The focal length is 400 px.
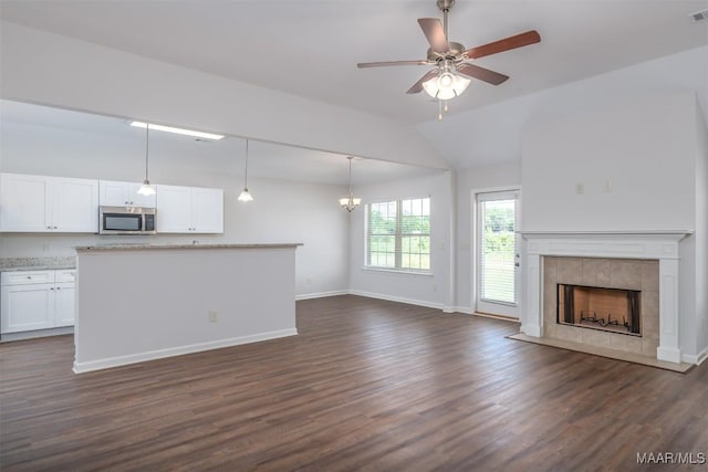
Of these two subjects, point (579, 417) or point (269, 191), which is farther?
point (269, 191)

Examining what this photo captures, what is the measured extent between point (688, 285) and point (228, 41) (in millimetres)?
5123

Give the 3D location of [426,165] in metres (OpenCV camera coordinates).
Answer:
(1.18, -1.15, 6.51)

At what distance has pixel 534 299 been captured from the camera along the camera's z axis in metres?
5.32

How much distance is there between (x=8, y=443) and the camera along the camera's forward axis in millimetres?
2553

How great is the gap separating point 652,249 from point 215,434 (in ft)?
15.1

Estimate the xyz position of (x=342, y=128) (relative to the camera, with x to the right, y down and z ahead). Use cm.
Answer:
(-15, -139, 519)

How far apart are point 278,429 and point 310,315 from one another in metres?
4.05

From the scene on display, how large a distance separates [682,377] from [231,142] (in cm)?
607

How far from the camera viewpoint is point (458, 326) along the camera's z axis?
594 centimetres

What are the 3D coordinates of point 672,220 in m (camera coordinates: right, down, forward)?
(3.34, -0.16, 4.22)

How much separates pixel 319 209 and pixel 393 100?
4437 mm

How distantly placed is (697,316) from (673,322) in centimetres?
26

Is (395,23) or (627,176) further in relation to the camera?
(627,176)

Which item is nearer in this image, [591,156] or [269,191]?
[591,156]

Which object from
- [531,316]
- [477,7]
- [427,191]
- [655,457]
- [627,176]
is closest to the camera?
[655,457]

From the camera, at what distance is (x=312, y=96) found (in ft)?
15.6

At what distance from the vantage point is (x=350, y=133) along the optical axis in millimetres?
5277

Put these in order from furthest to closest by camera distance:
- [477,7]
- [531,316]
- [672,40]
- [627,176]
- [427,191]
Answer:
[427,191]
[531,316]
[627,176]
[672,40]
[477,7]

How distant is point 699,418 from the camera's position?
115 inches

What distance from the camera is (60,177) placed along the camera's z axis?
5.79 meters

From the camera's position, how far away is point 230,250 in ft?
16.3

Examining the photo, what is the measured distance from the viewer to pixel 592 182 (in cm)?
480
